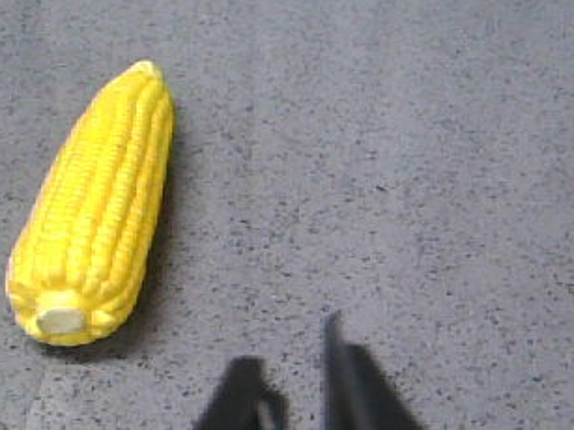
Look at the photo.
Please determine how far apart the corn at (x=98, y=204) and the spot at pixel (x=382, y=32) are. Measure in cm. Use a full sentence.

The distance separating the corn at (x=98, y=204) and the spot at pixel (x=382, y=32) is roughly 27.8cm.

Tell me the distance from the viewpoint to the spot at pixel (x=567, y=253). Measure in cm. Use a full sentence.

Measured from the camera, the spot at pixel (x=567, y=253) is 42.0cm away.

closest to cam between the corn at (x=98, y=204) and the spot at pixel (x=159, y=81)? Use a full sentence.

Between the corn at (x=98, y=204) and the spot at pixel (x=159, y=81), the one more in the foreground is the corn at (x=98, y=204).

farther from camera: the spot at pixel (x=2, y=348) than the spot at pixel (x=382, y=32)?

No

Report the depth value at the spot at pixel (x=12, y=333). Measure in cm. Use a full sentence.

In camera coordinates, the spot at pixel (x=12, y=333) has a depth of 36.6cm.

